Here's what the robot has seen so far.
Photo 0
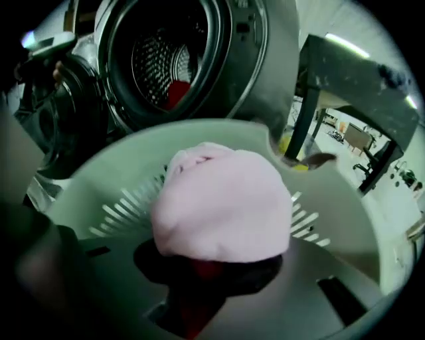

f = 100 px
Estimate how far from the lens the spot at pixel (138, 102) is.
26.8 centimetres.
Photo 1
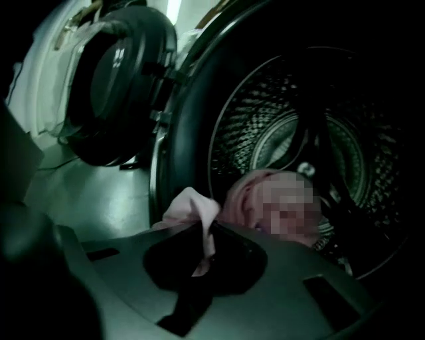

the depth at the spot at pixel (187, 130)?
15.5 centimetres.
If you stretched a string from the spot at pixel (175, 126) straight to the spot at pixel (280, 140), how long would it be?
42.7 centimetres.
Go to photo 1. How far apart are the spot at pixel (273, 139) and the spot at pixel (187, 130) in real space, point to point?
40.9 centimetres.
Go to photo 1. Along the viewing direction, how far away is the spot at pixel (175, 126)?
15.1 centimetres.
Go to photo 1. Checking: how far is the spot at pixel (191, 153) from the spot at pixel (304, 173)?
45.1 centimetres.
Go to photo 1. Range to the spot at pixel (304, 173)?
32.6 centimetres.
